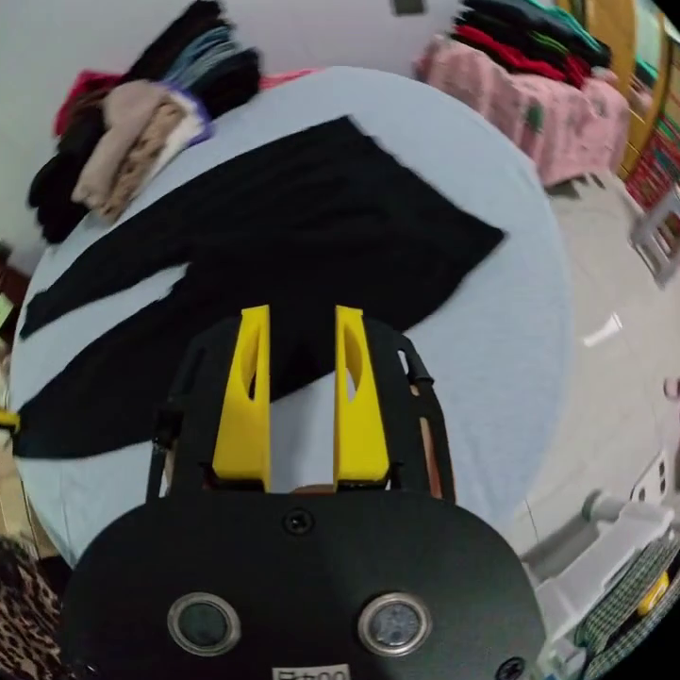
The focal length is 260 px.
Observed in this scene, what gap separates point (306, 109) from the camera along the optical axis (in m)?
0.445

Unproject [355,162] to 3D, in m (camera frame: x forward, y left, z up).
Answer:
(0.342, -0.030, 0.265)

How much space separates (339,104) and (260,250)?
0.437 meters

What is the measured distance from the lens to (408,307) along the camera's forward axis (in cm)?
26.9

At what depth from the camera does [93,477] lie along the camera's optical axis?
27.2 cm

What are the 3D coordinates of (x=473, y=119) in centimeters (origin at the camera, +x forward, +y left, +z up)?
(35.2, -26.8, 40.0)

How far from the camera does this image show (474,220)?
0.284 m

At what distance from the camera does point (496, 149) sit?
12.63 inches

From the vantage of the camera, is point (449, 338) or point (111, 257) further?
point (111, 257)

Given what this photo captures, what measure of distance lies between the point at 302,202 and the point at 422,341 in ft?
0.786

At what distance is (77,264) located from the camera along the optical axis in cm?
43.8

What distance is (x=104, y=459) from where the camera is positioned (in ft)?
0.916

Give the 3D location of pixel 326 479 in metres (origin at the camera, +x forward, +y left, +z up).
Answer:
(0.233, 0.010, -0.133)

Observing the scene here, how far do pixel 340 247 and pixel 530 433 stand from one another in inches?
11.07

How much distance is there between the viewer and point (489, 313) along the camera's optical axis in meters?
0.255

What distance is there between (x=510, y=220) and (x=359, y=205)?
0.199m

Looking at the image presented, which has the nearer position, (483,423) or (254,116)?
(483,423)

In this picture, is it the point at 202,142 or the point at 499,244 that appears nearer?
the point at 499,244

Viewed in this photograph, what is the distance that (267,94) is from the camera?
1.718ft

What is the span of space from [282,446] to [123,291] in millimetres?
409

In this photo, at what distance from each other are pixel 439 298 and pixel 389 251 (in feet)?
0.250
